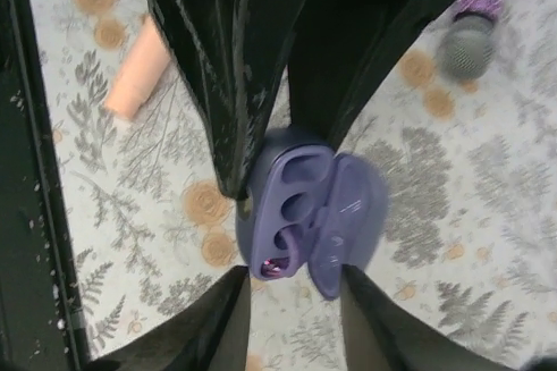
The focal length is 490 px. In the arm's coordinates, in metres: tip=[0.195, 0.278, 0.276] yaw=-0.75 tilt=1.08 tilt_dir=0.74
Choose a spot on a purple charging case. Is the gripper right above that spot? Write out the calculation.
Purple charging case: pixel (311, 212)
Spot straight below the gripper: (278, 285)
Gap right in the picture ~ 0.011 m
Gap up in the picture ~ 0.027 m
Picture right, in the arm's axes = (cos(yaw), sin(yaw)) = (cos(-0.75), sin(-0.75)) = (0.732, -0.682)
Picture up, in the arm's axes = (-sin(yaw), cos(yaw)) = (0.682, 0.732)
Move = gap right * picture right + gap up * picture up = 0.011 * (0.732, -0.682) + 0.027 * (0.682, 0.732) = (0.026, 0.012) m
Goal = tip + move = (0.195, 0.278) + (0.026, 0.012) = (0.221, 0.290) m
Distance to move = sqrt(0.026**2 + 0.012**2) = 0.029 m
Lined up (within 0.02 m)? 0.029 >= 0.02, so no
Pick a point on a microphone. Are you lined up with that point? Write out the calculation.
Microphone: pixel (464, 56)
Spot straight below the gripper: (278, 285)
Gap right in the picture ~ 0.185 m
Gap up in the picture ~ 0.218 m
Picture right, in the arm's axes = (cos(yaw), sin(yaw)) = (cos(-0.75), sin(-0.75)) = (0.732, -0.682)
Picture up, in the arm's axes = (-sin(yaw), cos(yaw)) = (0.682, 0.732)
Move = gap right * picture right + gap up * picture up = 0.185 * (0.732, -0.682) + 0.218 * (0.682, 0.732) = (0.284, 0.033) m
Goal = tip + move = (0.195, 0.278) + (0.284, 0.033) = (0.479, 0.311) m
Distance to move = sqrt(0.284**2 + 0.033**2) = 0.286 m
Lined up (within 0.02 m)? 0.286 >= 0.02, so no
